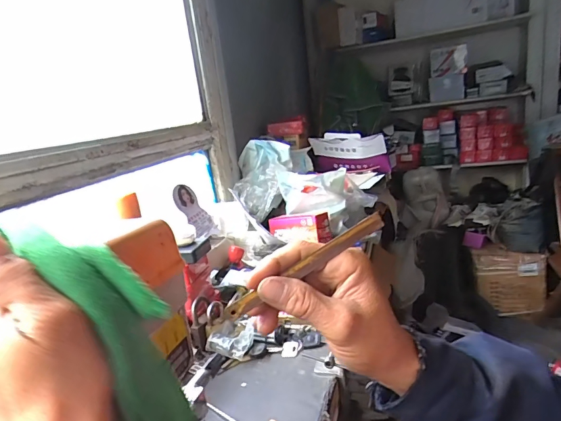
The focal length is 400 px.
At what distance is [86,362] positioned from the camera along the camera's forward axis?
0.21 meters

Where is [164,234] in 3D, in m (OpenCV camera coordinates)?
(-0.091, 0.019, 0.312)

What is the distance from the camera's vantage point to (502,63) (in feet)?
4.29

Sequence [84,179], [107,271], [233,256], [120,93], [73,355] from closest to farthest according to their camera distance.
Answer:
[73,355], [107,271], [84,179], [233,256], [120,93]

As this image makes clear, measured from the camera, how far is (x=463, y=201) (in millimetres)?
1686

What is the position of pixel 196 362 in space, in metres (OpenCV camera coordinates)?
(-0.133, 0.241, 0.630)

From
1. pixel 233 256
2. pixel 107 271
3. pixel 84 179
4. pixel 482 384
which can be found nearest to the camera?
pixel 107 271

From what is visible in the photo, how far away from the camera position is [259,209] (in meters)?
1.12

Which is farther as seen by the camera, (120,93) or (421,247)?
(421,247)

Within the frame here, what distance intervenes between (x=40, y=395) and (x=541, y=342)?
5.757ft

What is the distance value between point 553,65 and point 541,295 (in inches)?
31.92

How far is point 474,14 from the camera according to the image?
3.720 feet

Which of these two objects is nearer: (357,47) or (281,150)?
(281,150)

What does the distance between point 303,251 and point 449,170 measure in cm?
165.6

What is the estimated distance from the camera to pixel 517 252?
1471mm

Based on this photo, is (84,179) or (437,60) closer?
(84,179)

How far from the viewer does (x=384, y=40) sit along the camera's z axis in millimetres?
1334

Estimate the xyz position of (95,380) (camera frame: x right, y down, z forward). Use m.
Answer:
(-0.099, 0.091, 0.211)

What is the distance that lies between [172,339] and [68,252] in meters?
0.13

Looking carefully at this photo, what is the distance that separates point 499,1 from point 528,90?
34.5 cm

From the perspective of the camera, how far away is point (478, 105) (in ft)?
4.92

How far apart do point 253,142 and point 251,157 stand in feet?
0.17

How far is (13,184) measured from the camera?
0.53 m
